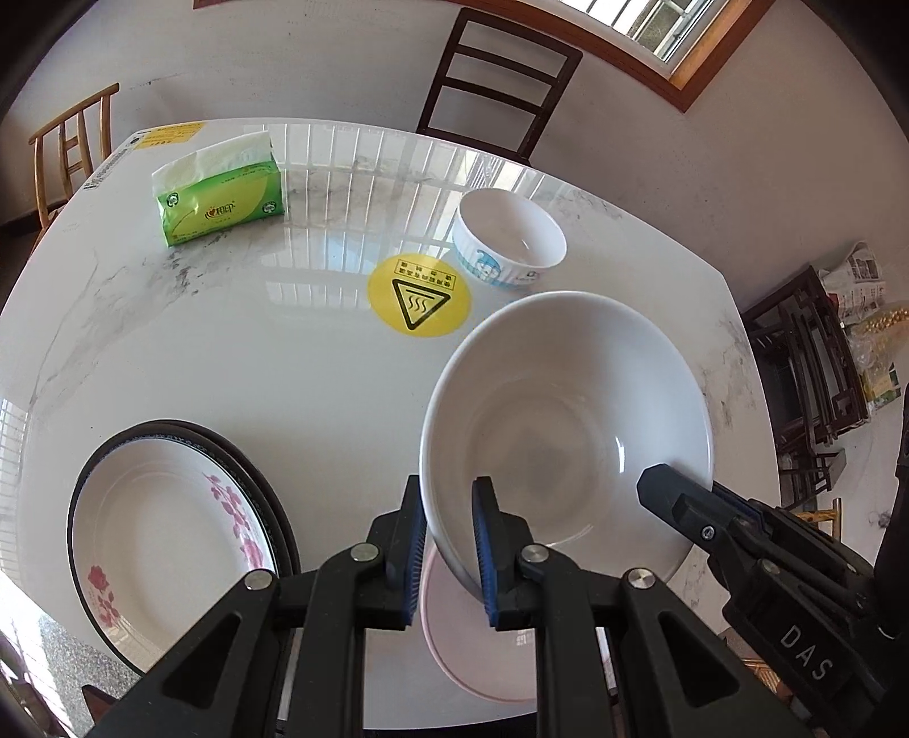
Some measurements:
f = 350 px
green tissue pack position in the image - [219, 193]
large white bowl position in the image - [563, 420]
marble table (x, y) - [239, 364]
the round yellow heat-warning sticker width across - 9.9 cm
